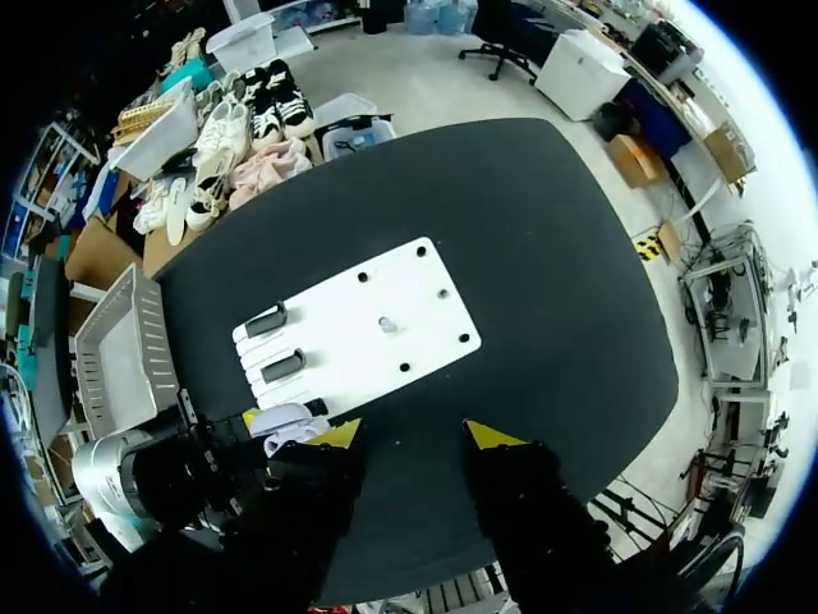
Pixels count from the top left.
1. If you had to point to where the stands located at 283,366 is, would you point left or right of centre?
Left.
2. For the longest reach from an image edge to the stands located at 283,366, should the arm enter from the right or left edge?
Right.
